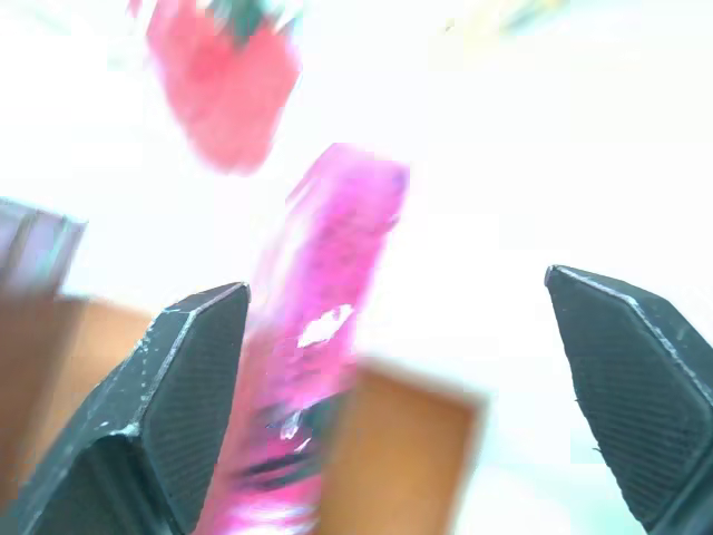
Which is the far one, point <121, 394> or point <236, 21>?
Point <236, 21>.

Along the viewing direction, how far away is point <176, 499>? Give it in centimetres.
Close to 6.5 cm.

How far from the camera would you say point <167, 399> is? Give it in centimetres.
Roughly 6.4 cm from the viewpoint.

Estimate how far from the lens point <197, 369> is. Give it in centimetres.
About 7.3 cm from the camera.

Estimate the real-world distance between point <121, 394> and point <236, 21>. Give it in centimetres.
That's roughly 40.6 cm.

Can you estimate how far point <166, 439> is from point <144, 368>? Give it in centimetres.
Looks like 1.1 cm.

Compute the norm of the vector from point <176, 499> to point <167, 399>. Give it in centimetres.
I get 1.6 cm.

